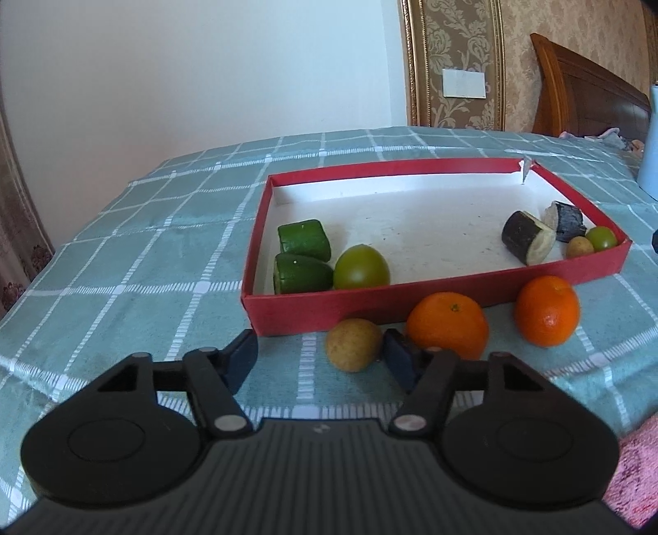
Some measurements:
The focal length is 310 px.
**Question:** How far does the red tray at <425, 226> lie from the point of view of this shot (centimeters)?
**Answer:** 25.9

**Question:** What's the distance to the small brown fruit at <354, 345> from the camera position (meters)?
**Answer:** 0.141

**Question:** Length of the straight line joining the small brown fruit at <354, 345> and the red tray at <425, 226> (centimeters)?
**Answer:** 15.7

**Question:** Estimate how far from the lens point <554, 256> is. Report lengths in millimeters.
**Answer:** 208

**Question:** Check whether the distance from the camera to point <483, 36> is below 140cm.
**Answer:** Yes.

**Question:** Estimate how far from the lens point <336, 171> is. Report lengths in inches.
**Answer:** 12.3

